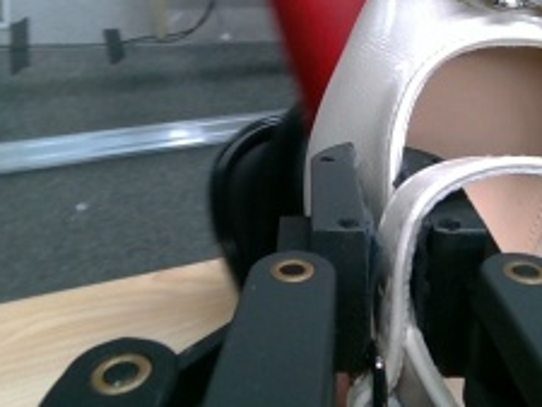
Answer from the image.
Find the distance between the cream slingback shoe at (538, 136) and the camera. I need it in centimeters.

17.1 cm

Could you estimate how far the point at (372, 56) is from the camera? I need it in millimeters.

139 mm

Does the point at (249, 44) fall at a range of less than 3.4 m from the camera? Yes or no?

yes

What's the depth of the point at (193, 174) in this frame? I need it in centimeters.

139.9 cm

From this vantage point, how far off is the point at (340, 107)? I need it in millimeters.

140 mm

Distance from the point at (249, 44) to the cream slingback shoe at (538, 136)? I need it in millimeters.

1622 mm

